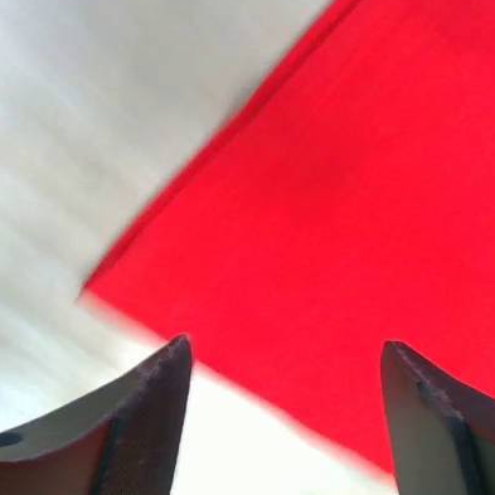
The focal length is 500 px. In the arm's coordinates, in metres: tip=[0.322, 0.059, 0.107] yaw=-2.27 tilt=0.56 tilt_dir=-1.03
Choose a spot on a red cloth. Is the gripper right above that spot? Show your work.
Red cloth: at (460, 176)
Where the gripper would land: (253, 262)
Offset right in the picture ≈ 0.099 m
Offset up in the picture ≈ 0.039 m
Picture right, in the arm's axes = (cos(yaw), sin(yaw)) = (cos(-2.27), sin(-2.27)) = (-0.644, -0.765)
Picture up, in the arm's axes = (-sin(yaw), cos(yaw)) = (0.765, -0.644)
Move = offset right * picture right + offset up * picture up = 0.099 * (-0.644, -0.765) + 0.039 * (0.765, -0.644) = (-0.034, -0.101) m
New position = tip + move = (0.322, 0.059) + (-0.034, -0.101) = (0.288, -0.042) m
Distance to move = sqrt((-0.034)^2 + (-0.101)^2) = 0.107 m
Lined up (within 0.02 m)? 0.107 >= 0.02, so no
